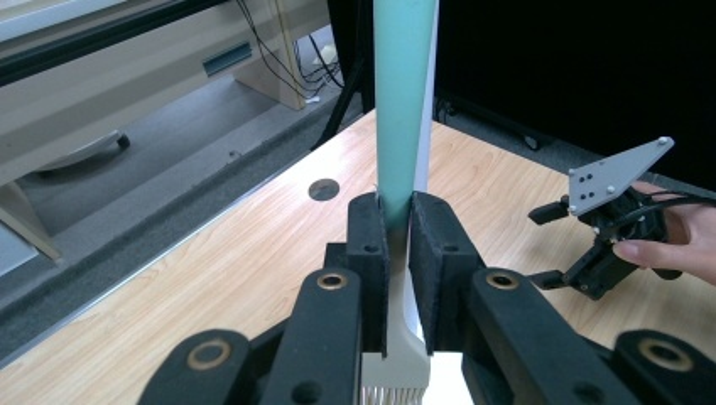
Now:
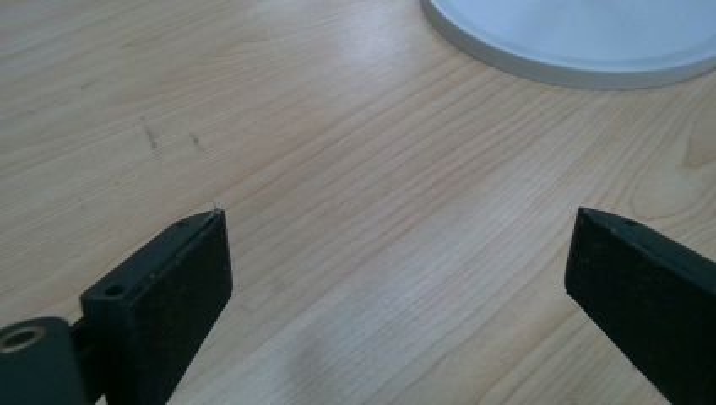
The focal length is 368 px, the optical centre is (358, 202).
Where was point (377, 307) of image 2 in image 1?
out of view
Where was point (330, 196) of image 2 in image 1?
out of view
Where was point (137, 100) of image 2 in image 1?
out of view
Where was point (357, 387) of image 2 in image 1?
out of view
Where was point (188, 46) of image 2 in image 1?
out of view
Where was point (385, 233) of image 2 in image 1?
out of view
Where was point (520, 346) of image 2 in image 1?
out of view
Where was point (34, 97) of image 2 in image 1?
out of view
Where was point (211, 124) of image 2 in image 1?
out of view
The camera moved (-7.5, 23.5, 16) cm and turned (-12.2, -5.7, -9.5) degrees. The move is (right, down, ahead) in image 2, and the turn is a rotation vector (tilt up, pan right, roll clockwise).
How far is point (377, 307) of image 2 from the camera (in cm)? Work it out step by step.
Same point in image 1: out of view, so can't triangulate
Estimated depth ≈ 15.0 cm
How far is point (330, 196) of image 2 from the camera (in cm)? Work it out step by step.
Same point in image 1: out of view, so can't triangulate
Estimated depth ≈ 18.1 cm
